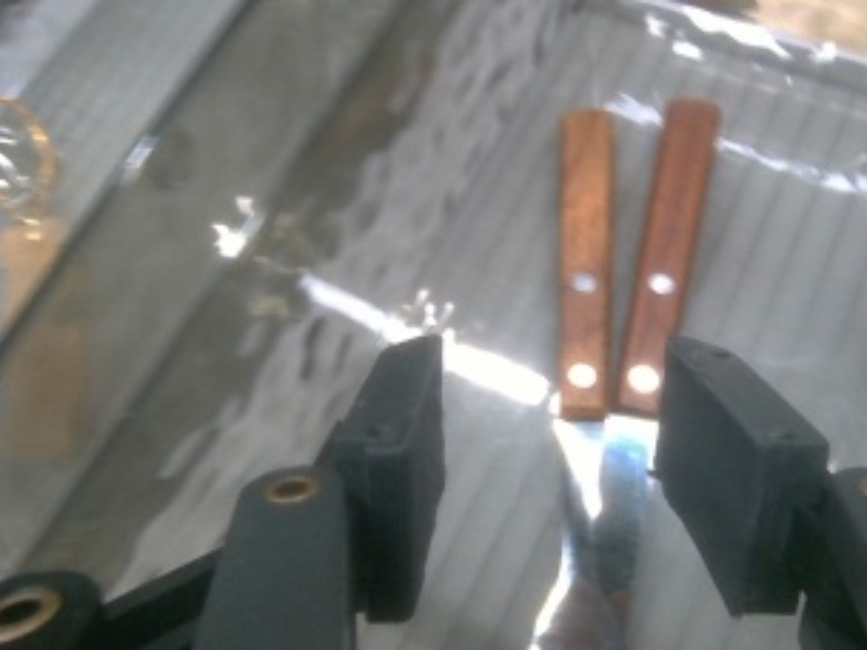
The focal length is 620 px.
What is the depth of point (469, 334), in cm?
18.8
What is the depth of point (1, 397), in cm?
11.7
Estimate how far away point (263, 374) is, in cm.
19.1
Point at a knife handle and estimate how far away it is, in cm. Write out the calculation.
Location: (691, 121)
Edges: (641, 251), (691, 261)
Apparent span = sqrt((691 - 641)**2 + (261 - 251)**2) = 51 px
Actual span ~ 1.5 cm
Depth = focal length * actual span / apparent span = 620 * 1.5 / 51 = 18.2 cm
